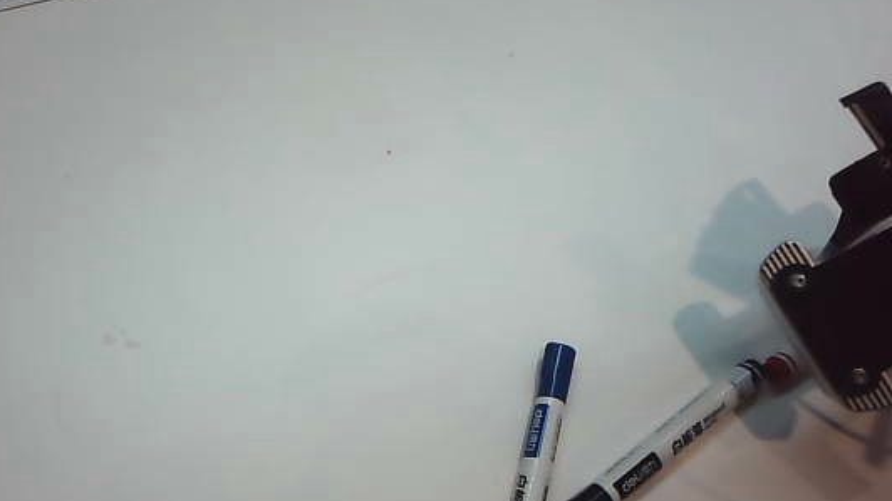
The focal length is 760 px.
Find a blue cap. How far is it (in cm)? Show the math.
Pixel: (559, 359)
Opposite edges: (550, 397), (561, 344)
Size in pixels = √((561 − 550)² + (397 − 344)²) = 54 px
Real size ≈ 2.9 cm
Distance from the camera = focal length × real size ÷ size in pixels = 760 × 2.9 ÷ 54 = 40.8 cm
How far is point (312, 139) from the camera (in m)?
0.48
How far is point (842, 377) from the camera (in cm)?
31.3
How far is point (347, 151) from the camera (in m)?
0.47
